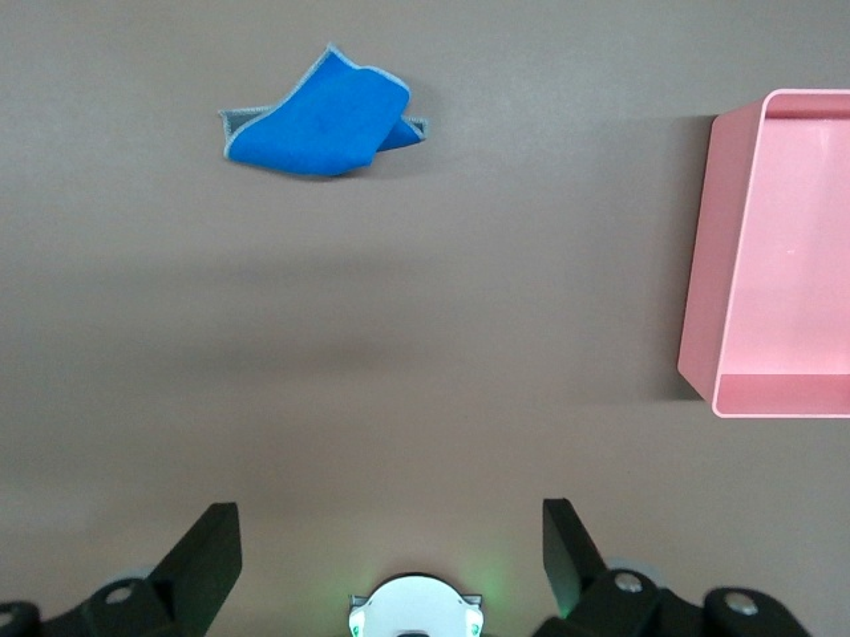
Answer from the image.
**Question:** how much do we translate the arm in the plane normal to the approach direction to target the blue cloth at pixel <338, 118>
Measure in centimeters. Tell me briefly.
**Answer:** Shift 7.7 cm left and 22.1 cm up.

